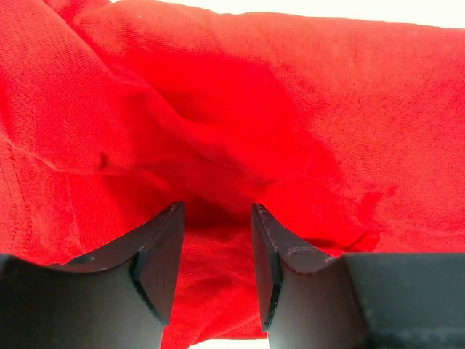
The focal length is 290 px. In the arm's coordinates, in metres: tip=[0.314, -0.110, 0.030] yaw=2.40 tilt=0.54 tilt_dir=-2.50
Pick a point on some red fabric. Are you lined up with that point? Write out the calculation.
Red fabric: at (141, 105)
Going straight down, the gripper lands at: (216, 205)
Gap right in the image: about -0.029 m
Gap up in the image: about 0.056 m
Image right, in the arm's axes = (cos(yaw), sin(yaw)) = (cos(2.40), sin(2.40)) = (-0.737, 0.675)
Image up, in the arm's axes = (-sin(yaw), cos(yaw)) = (-0.675, -0.737)
Move = gap right * image right + gap up * image up = -0.029 * (-0.737, 0.675) + 0.056 * (-0.675, -0.737) = (-0.016, -0.061) m
New position = tip + move = (0.314, -0.110) + (-0.016, -0.061) = (0.298, -0.171) m
Distance to move = sqrt((-0.016)^2 + (-0.061)^2) = 0.063 m
Lined up (within 0.02 m)? 0.063 >= 0.02, so no
